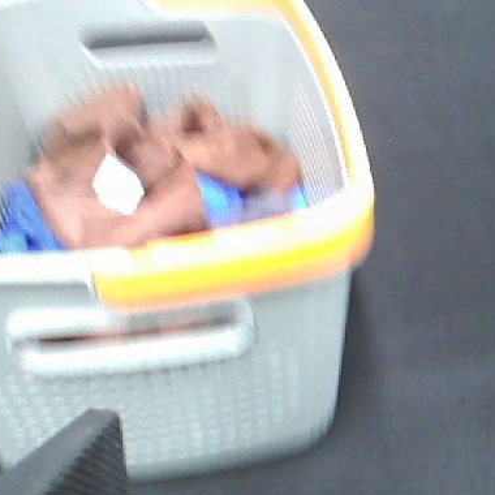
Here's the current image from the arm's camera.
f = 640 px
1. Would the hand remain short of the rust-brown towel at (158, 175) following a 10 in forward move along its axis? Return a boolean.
True
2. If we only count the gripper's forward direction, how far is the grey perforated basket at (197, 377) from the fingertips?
Approx. 8.8 in.
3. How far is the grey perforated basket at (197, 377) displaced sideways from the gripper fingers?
2.4 in left to line up with the grey perforated basket at (197, 377).
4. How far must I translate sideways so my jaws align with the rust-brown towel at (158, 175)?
I'd say 4.7 in left.
